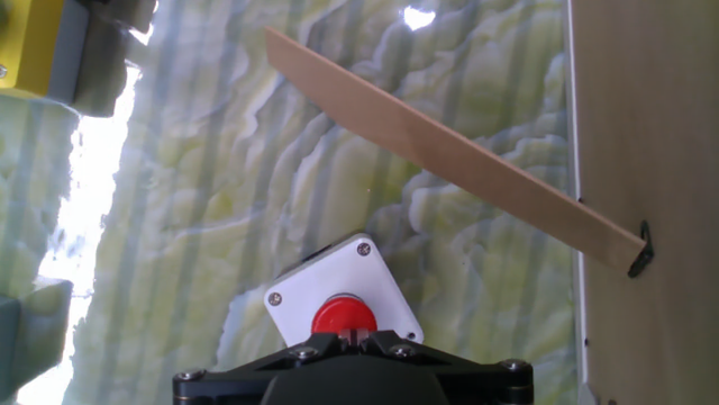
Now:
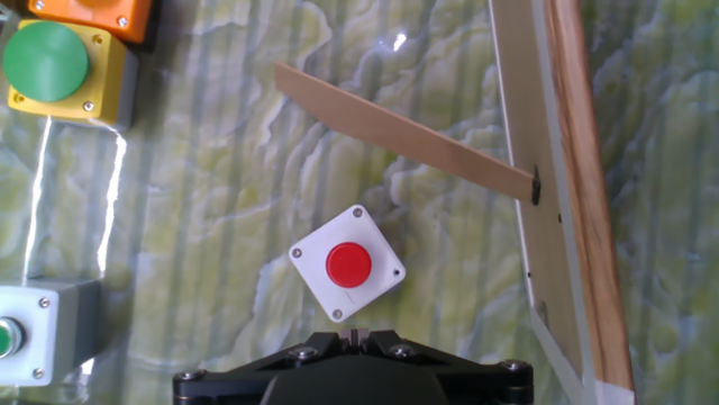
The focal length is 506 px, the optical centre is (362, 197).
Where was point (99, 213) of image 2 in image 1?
[26, 212]
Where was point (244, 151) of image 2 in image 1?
[220, 144]
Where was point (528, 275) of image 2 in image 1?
[585, 342]
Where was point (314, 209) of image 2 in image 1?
[306, 229]
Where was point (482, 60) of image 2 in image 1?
[547, 45]
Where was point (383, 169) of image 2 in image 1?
[403, 182]
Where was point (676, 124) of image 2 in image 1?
out of view
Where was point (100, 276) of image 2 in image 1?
[21, 294]
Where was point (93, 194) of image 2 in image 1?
[19, 186]
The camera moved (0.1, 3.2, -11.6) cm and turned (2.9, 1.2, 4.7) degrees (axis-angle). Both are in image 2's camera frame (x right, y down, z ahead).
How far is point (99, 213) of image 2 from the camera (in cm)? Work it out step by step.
In image 1: (26, 212)
Lens distortion: small
Without the rotation = (26, 212) rotated by (-2.9, -1.2, -4.7) degrees = (13, 267)
Shift in x = 13 - 99 = -86 px
Pixels from centre = 13 - 362 = -349 px
Depth = (focal length * move right - pixels from centre * move ahead) / shift = (506 * 0.1 - (-349) * (-11.6)) / (-86) = (50.6 - 4048.4) / (-86) = -3997.8 / (-86) = 46.5 cm
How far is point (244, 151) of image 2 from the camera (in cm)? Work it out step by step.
In image 1: (220, 144)
Lens distortion: small
Without the rotation = (220, 144) rotated by (-2.9, -1.2, -4.7) degrees = (206, 182)
Shift in x = 206 - 244 = -38 px
Pixels from centre = 206 - 362 = -156 px
Depth = (focal length * move right - pixels from centre * move ahead) / shift = (506 * 0.1 - (-156) * (-11.6)) / (-38) = (50.6 - 1809.6) / (-38) = -1759 / (-38) = 46.3 cm
